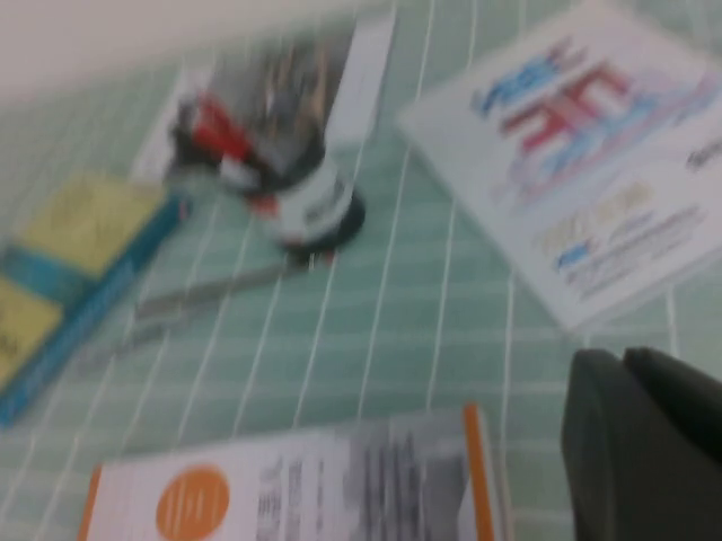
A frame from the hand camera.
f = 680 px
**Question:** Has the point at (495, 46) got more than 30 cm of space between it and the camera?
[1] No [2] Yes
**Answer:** 2

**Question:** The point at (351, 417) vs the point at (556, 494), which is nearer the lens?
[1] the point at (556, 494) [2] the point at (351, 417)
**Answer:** 1

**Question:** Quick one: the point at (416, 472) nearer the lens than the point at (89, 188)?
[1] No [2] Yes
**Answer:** 2

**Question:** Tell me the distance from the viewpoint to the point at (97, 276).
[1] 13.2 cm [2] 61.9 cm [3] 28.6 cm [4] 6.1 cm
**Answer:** 2

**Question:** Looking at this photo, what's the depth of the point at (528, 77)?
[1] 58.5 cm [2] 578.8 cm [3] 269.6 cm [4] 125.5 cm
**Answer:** 1

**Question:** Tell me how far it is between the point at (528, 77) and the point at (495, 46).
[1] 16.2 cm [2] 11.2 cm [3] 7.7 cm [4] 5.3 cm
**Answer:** 3

